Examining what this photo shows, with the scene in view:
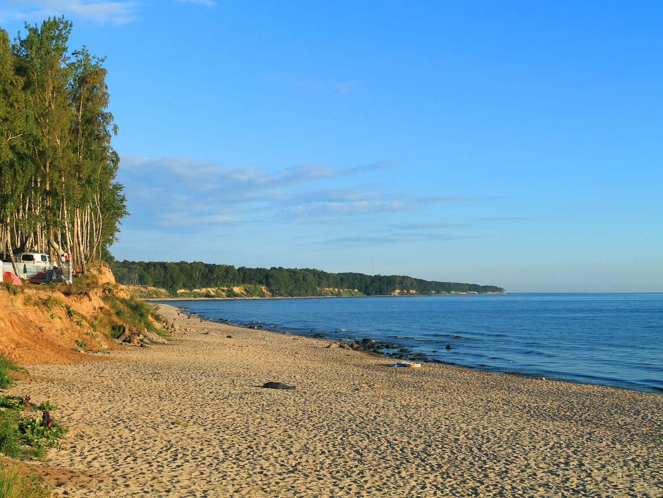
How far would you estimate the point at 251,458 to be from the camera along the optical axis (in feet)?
34.7

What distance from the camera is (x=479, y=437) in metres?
13.2

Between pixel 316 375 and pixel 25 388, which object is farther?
pixel 316 375

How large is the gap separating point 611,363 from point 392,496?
2915 cm

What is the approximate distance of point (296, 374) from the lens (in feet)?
76.0

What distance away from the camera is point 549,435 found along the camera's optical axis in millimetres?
13889

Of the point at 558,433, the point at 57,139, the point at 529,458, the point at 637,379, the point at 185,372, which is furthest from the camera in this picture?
the point at 57,139

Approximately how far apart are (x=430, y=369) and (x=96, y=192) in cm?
2883

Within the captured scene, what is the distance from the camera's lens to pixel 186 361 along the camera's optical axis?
25246 mm

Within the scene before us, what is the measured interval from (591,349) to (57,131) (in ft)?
145

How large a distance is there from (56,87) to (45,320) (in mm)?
18424

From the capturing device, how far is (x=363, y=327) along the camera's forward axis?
6493 centimetres

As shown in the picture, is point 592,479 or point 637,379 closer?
point 592,479

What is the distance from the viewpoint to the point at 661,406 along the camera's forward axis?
19112mm

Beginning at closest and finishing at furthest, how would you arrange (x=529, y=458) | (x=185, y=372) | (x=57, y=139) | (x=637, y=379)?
(x=529, y=458), (x=185, y=372), (x=637, y=379), (x=57, y=139)

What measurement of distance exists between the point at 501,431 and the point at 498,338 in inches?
1446

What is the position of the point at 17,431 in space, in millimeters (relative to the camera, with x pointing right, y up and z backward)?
(-6620, -3843, -9934)

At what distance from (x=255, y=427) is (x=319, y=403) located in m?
4.03

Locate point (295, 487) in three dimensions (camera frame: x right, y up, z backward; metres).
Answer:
(-0.71, -4.64, -9.08)

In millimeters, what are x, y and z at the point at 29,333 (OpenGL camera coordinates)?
(-13848, -3869, -21598)

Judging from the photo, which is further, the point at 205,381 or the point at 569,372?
the point at 569,372

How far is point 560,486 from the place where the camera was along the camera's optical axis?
9793mm

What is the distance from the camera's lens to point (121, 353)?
25700 millimetres
